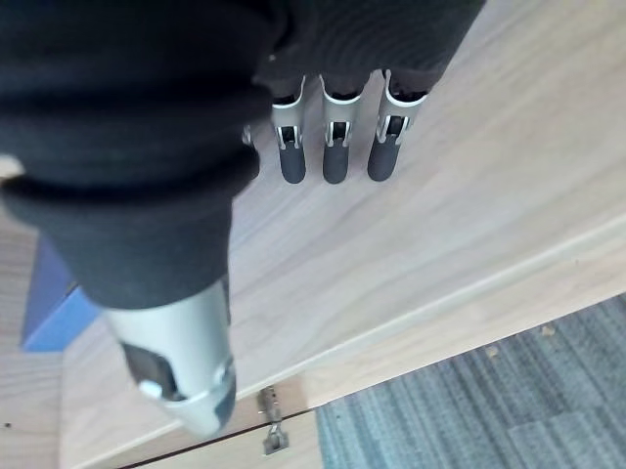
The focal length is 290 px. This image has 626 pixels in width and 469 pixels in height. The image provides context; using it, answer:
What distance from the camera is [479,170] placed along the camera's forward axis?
0.13m

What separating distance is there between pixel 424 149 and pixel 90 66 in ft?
0.45

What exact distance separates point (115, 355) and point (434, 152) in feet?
1.04

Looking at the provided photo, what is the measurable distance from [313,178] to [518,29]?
0.12 m

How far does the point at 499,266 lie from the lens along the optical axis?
0.11 metres

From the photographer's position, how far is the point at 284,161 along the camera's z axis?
15.3 centimetres

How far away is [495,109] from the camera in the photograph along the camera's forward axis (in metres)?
0.13

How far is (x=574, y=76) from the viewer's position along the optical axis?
11.4cm

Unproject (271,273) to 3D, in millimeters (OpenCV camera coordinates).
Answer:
(-21, 18, 185)

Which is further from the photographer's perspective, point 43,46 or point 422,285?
point 422,285

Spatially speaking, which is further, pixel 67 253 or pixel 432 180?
pixel 432 180

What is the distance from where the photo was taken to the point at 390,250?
14.3cm

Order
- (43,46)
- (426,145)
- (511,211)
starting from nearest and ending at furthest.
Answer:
(43,46)
(511,211)
(426,145)

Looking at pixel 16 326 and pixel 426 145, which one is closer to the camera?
pixel 426 145

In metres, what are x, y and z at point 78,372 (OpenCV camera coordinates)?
(-0.247, 0.140, 0.322)

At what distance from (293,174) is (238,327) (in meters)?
0.10

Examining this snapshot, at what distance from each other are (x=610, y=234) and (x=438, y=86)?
95 mm

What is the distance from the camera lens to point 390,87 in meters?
0.11

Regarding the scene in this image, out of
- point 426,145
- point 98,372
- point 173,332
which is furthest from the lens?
point 98,372

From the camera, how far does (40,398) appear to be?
319 millimetres

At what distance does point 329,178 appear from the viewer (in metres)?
0.17

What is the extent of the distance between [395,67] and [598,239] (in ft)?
0.32

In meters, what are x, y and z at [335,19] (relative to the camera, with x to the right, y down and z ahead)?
(0.006, -0.044, 0.058)
